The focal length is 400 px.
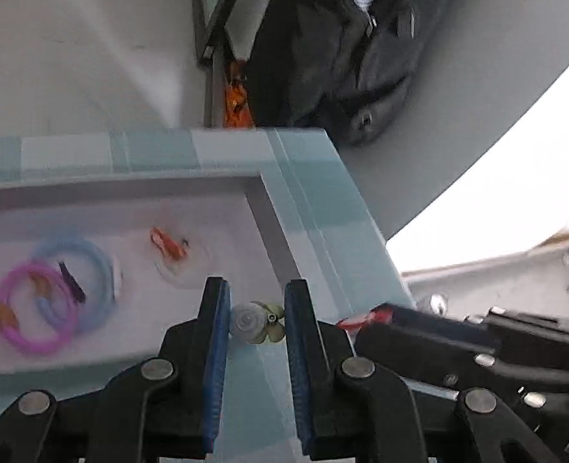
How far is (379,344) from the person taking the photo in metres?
0.139

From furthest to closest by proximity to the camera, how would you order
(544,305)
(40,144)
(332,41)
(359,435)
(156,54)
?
1. (544,305)
2. (156,54)
3. (332,41)
4. (40,144)
5. (359,435)

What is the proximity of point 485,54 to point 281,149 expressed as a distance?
0.939 ft

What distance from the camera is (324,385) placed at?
0.078 m

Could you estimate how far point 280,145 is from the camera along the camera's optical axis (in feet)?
1.199

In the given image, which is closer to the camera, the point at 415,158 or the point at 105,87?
the point at 415,158

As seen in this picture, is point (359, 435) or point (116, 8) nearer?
point (359, 435)

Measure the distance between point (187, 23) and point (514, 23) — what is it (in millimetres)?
1083

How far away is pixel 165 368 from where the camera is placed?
78 mm

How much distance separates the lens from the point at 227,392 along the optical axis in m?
0.235

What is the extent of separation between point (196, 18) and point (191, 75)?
1.014ft

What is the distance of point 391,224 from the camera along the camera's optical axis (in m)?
0.575

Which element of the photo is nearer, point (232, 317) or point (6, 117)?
point (232, 317)

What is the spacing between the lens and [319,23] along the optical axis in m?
0.430

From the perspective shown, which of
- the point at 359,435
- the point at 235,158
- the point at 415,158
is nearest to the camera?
the point at 359,435

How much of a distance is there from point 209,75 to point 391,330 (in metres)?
1.022

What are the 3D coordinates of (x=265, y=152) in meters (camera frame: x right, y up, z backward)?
(-0.016, 0.070, -0.352)

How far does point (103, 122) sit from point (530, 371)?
909 mm

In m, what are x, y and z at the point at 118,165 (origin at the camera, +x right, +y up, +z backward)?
(-0.122, 0.047, -0.276)

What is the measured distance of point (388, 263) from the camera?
1.143 ft

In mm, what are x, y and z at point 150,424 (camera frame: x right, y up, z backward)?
(-25, -37, -68)

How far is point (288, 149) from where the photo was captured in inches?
14.41

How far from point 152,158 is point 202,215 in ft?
0.235
